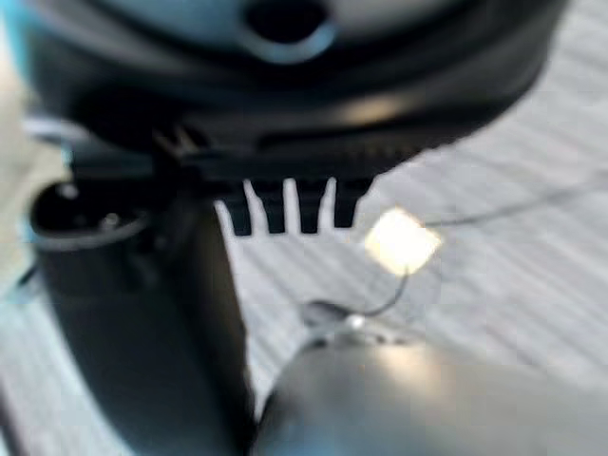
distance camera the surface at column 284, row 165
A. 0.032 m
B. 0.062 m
B

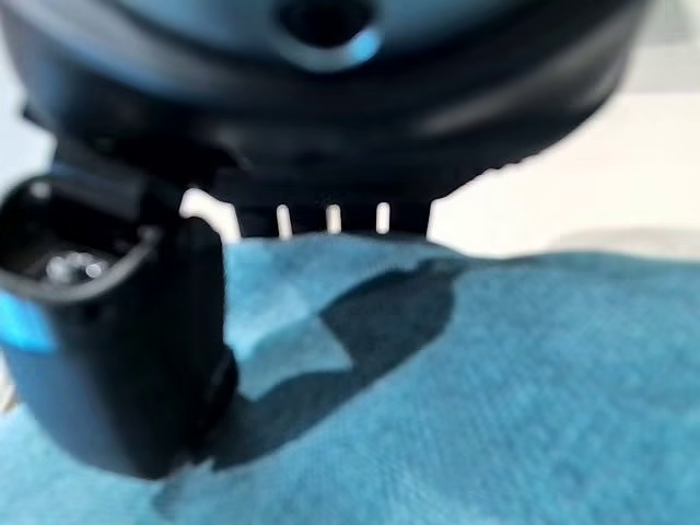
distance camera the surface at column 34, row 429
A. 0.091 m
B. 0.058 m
A

